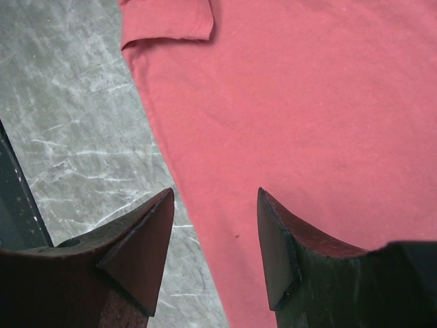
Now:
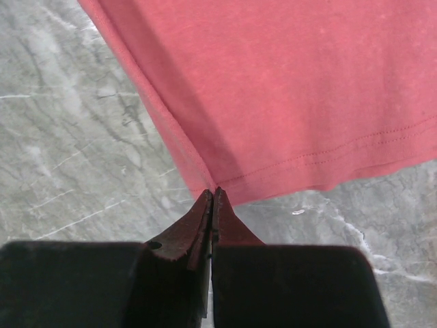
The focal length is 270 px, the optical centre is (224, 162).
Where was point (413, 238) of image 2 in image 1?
out of view
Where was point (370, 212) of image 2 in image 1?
out of view
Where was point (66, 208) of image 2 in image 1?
out of view
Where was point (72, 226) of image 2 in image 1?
out of view
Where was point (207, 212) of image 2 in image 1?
on the gripper
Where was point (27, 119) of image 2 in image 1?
[193, 307]
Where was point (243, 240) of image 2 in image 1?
on the gripper
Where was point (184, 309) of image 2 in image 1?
on the gripper
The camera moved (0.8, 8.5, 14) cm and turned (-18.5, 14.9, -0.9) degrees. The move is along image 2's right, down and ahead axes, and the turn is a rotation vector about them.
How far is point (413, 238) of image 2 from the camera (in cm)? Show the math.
In image 1: out of view, so can't triangulate
Depth ≈ 20.9 cm
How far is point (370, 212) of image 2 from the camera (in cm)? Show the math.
In image 1: out of view, so can't triangulate
Depth ≈ 19.8 cm
